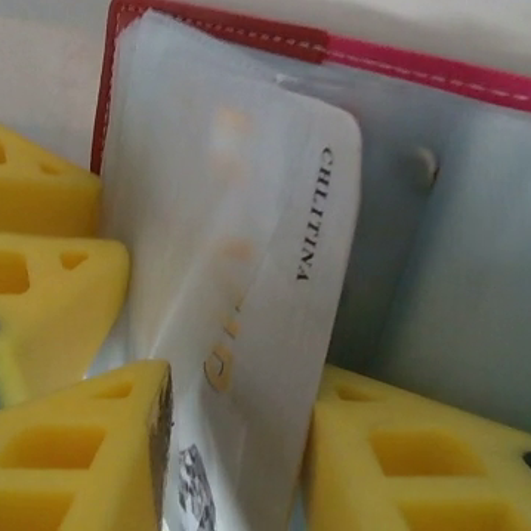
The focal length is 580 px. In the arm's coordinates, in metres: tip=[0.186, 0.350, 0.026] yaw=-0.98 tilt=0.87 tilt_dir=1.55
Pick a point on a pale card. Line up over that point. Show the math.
Pale card: at (274, 255)
Spot straight below the gripper: (234, 388)
Error right in the picture ≈ 0.012 m
Error up in the picture ≈ 0.023 m
Picture right, in the arm's axes = (cos(yaw), sin(yaw)) = (cos(-0.98), sin(-0.98)) = (0.557, -0.830)
Picture up, in the arm's axes = (-sin(yaw), cos(yaw)) = (0.830, 0.557)
Move = error right × picture right + error up × picture up = 0.012 × (0.557, -0.830) + 0.023 × (0.830, 0.557) = (0.026, 0.003) m
Target = tip + move = (0.186, 0.350) + (0.026, 0.003) = (0.212, 0.353) m
Distance to move = √(0.026² + 0.003²) = 0.026 m
Lined up to begin with (within 0.02 m)? 0.026 ≥ 0.02, so no
